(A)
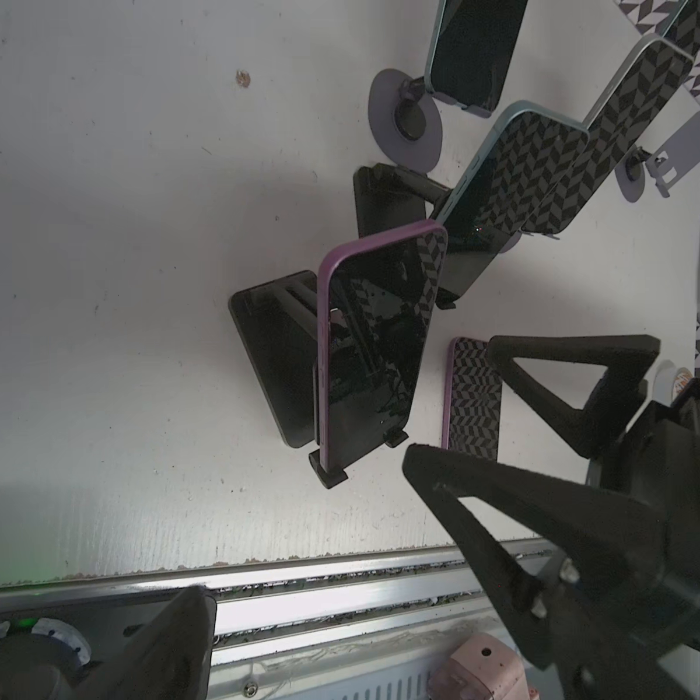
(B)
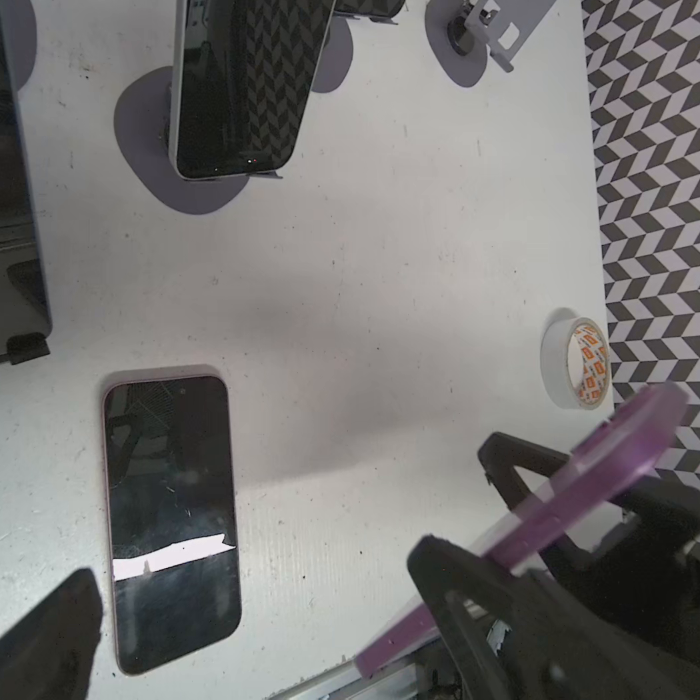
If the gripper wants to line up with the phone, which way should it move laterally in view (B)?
left
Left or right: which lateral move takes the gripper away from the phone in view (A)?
left
